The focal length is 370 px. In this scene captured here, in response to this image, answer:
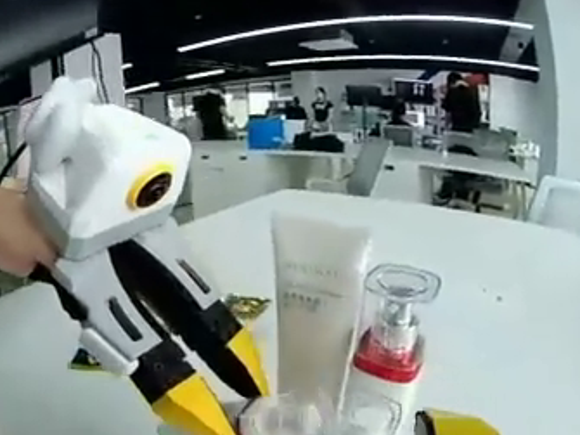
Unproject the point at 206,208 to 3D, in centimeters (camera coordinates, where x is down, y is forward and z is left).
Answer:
(-8.2, 325.2, 74.7)

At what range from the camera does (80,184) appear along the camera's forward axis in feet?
0.46

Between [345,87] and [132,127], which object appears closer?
[132,127]

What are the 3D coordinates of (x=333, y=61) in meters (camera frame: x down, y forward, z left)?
(-2.707, 5.992, -0.864)

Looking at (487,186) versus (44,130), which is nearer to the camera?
(44,130)

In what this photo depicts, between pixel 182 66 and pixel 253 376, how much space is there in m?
5.83

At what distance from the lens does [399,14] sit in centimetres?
434.3

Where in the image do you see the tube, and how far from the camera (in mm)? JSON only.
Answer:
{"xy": [317, 311], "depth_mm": 204}

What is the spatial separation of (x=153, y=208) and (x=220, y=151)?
2996 mm

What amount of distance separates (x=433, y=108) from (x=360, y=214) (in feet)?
15.08

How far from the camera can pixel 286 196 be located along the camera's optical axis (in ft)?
3.92

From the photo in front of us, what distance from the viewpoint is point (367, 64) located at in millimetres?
5929

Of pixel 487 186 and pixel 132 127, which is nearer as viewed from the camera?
pixel 132 127

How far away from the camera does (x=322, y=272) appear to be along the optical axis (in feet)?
0.66

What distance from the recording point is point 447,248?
717 mm

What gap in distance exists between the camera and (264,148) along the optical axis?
3021mm

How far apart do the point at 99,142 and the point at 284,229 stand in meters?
0.11

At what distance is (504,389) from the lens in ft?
1.01
